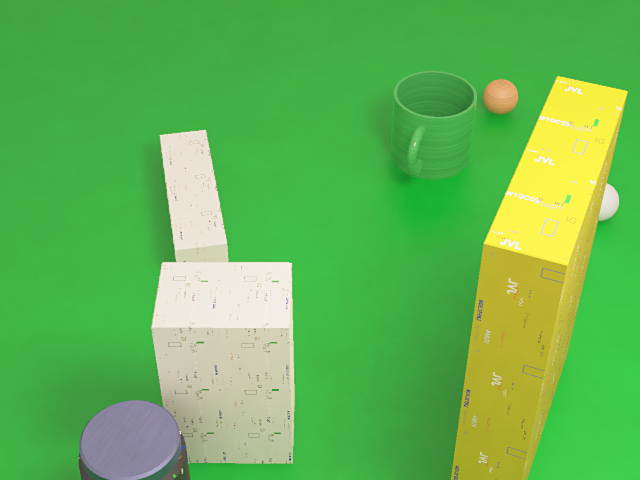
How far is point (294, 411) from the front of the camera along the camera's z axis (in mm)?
931

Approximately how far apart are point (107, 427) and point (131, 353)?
0.187 m

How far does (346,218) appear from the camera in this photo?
1117 millimetres

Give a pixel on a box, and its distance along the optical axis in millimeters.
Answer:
[227, 358], 803 millimeters

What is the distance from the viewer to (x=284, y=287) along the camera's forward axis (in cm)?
81.0

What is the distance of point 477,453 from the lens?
797 mm

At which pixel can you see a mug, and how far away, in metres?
[432,136], 1.126 metres

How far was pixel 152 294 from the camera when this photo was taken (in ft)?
3.397

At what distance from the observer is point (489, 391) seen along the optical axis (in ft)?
2.456

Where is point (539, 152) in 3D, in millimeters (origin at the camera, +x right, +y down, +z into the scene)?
(148, -59, 731)

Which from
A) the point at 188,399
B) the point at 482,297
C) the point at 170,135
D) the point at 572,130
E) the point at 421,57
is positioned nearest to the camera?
the point at 482,297

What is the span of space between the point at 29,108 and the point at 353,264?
17.93 inches

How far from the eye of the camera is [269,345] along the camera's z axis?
793 mm

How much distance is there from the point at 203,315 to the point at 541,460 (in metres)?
0.314

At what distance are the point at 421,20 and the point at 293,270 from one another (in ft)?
1.622

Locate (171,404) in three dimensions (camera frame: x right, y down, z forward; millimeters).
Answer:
(-115, 128, 839)

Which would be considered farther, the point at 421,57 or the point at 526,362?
the point at 421,57

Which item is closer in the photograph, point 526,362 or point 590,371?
point 526,362

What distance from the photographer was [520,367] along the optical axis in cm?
72.2
